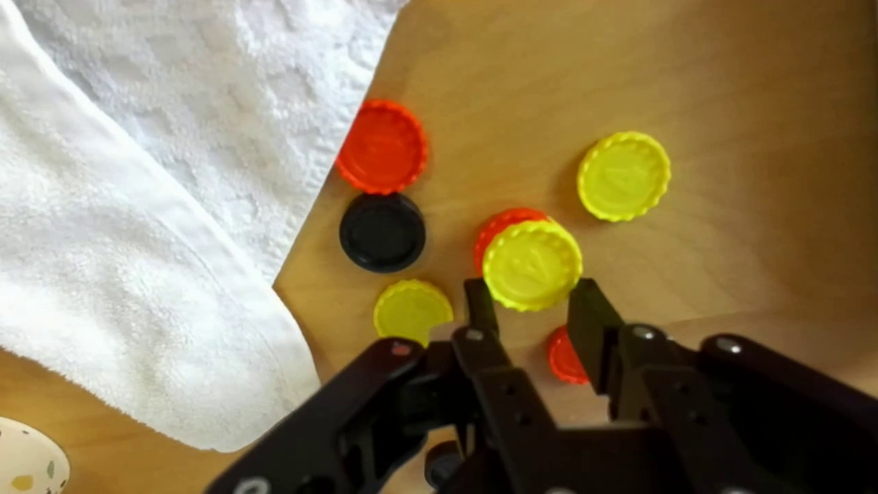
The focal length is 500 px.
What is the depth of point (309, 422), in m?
0.10
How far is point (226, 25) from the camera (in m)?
0.13
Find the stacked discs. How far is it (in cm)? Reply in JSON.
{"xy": [496, 229], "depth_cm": 17.4}
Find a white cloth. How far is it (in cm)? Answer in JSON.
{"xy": [172, 206], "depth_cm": 16.8}
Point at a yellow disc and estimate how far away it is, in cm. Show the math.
Position in the image: (531, 259)
Opposite edges: (483, 265), (582, 265)
Span in pixels = 582 - 483 = 99 px
Actual span ≈ 3.2 cm
Depth = focal length * actual span / span in pixels = 500 * 3.2 / 99 = 16.2 cm
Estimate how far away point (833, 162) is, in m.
0.18
